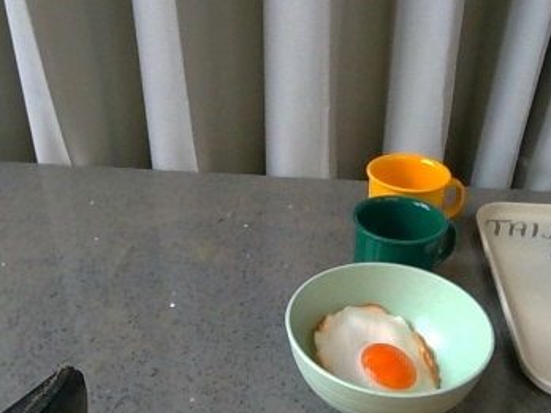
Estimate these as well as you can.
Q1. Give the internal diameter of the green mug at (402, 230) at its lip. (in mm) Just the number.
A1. 67

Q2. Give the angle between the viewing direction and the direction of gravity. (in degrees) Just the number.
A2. 62

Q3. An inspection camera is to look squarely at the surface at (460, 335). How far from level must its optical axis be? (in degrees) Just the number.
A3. 24

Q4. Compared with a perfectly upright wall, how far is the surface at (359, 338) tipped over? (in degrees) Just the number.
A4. 77

